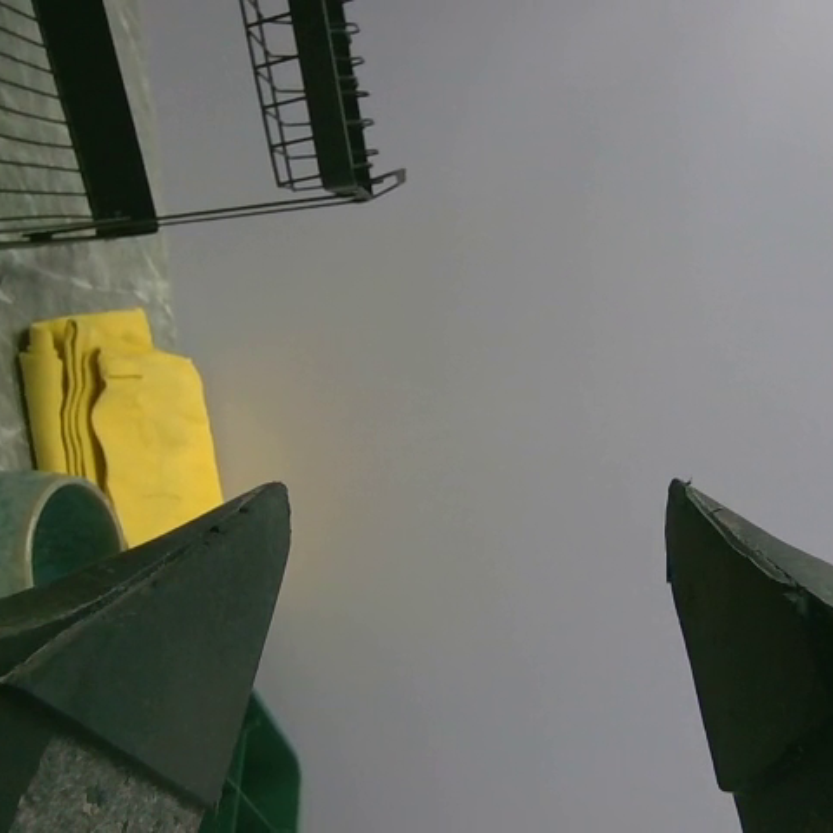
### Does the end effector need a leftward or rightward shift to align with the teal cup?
left

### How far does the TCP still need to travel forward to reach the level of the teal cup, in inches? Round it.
3

